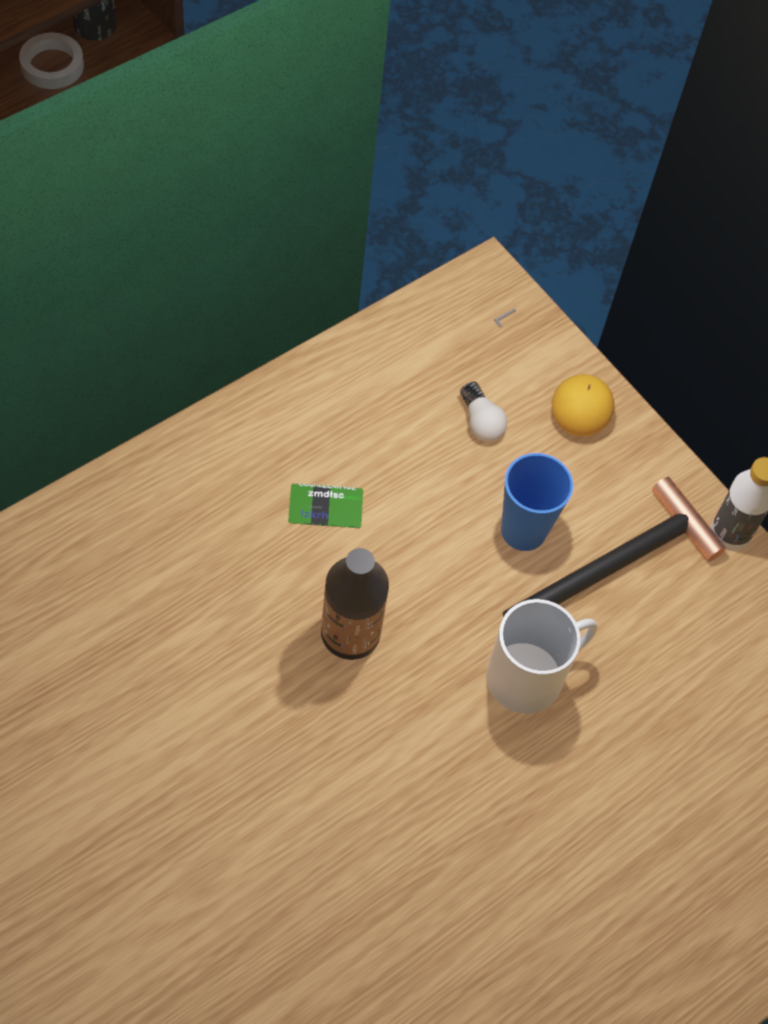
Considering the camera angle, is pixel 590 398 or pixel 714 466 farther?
pixel 714 466

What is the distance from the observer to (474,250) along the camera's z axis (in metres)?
2.096

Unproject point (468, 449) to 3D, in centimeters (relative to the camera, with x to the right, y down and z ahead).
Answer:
(10.2, -7.6, 194.9)

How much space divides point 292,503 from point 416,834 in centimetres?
42.1

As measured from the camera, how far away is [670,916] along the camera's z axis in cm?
169.1

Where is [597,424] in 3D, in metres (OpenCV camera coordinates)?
(0.255, -0.105, 1.926)

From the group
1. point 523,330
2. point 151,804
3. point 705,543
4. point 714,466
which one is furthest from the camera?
point 714,466

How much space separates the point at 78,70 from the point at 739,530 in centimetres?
147.6

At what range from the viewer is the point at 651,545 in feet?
6.164

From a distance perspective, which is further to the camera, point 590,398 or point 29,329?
point 29,329

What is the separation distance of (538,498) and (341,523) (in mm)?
232

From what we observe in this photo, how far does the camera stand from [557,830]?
1.727 meters

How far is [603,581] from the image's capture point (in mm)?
1876

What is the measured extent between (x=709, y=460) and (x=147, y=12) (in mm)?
1247

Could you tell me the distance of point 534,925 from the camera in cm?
167.6

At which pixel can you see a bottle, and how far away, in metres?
[354,605], 1.692 metres

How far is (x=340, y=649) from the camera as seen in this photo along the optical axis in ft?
5.857

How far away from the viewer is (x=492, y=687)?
178.6 centimetres
